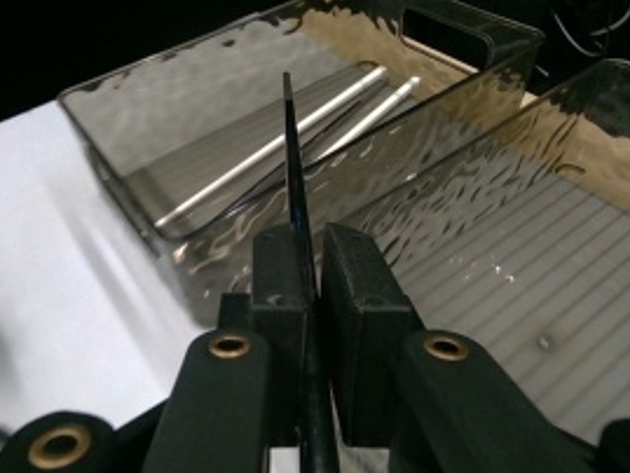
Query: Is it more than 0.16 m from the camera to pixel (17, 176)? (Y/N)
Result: Y
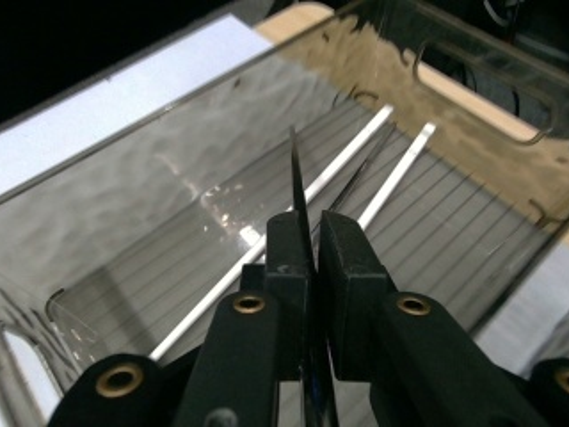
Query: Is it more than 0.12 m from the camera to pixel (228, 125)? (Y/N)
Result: Y
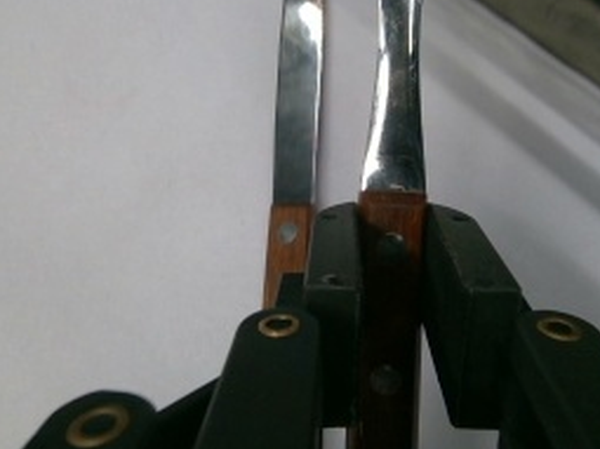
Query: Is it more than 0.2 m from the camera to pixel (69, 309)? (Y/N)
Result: N
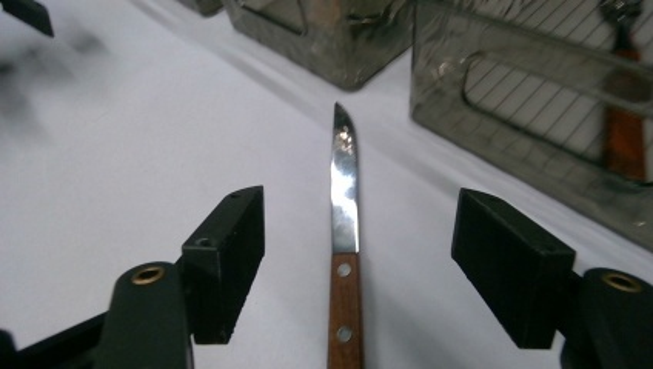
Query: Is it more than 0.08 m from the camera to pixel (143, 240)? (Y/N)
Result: Y
